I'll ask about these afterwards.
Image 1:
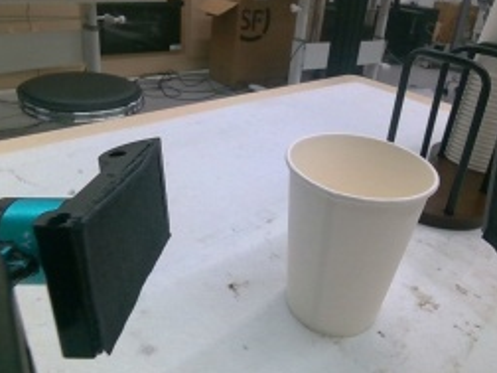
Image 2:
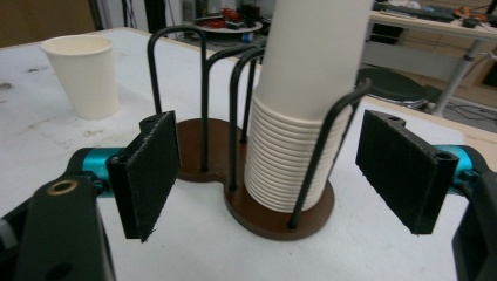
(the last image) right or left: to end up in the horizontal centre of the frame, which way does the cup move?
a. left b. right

b

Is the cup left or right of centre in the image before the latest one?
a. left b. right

b

